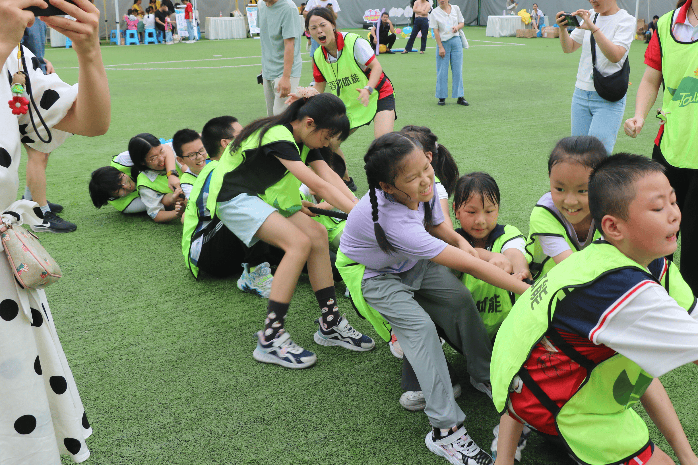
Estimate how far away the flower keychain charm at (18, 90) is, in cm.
141.4
